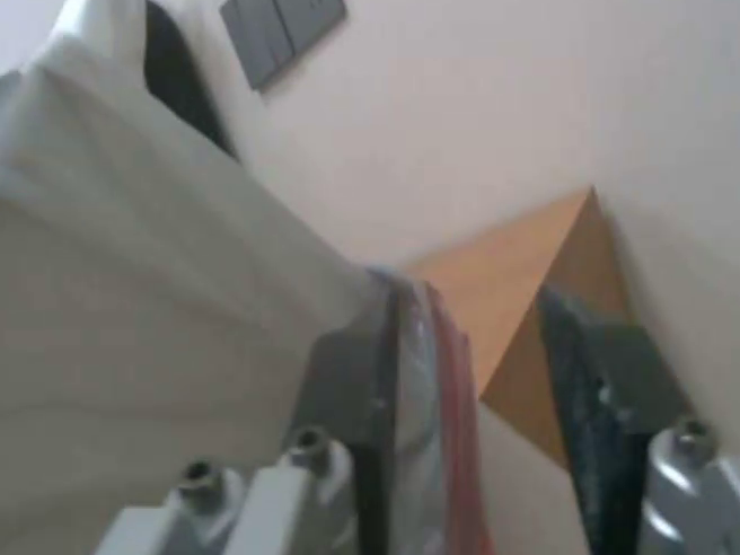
The estimated distance from the surface at (174, 80) to the surface at (624, 179) is sixty-one centimetres.
As far as I can tell, the surface at (501, 52) is fifty-eight centimetres from the camera.
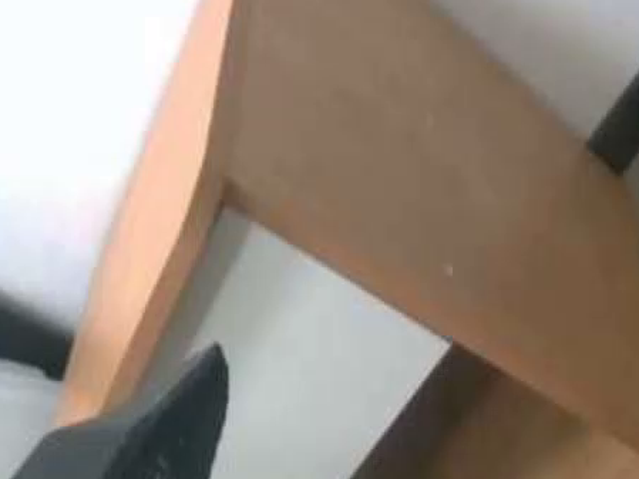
The estimated distance from the surface at (507, 320) to the surface at (335, 287) is twelve centimetres.
As far as I can tell, the surface at (513, 246) is fifty centimetres from the camera.
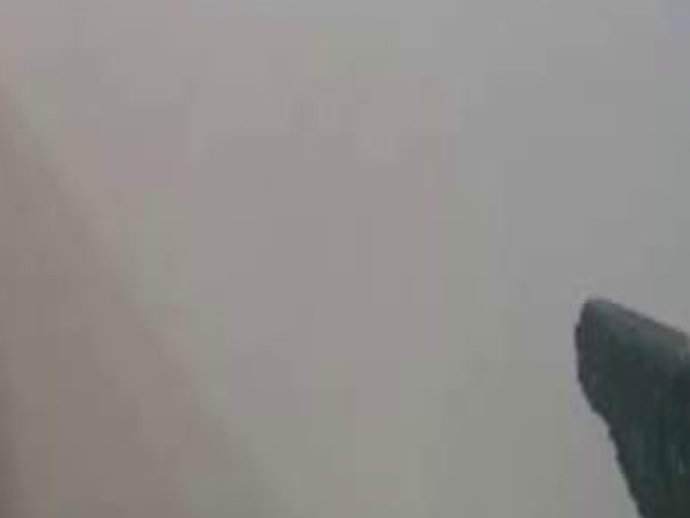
The estimated distance from the surface at (254, 164) to the surface at (227, 447) is twenty centimetres.
As far as I can tell, the surface at (153, 279) is seventy centimetres from the camera.
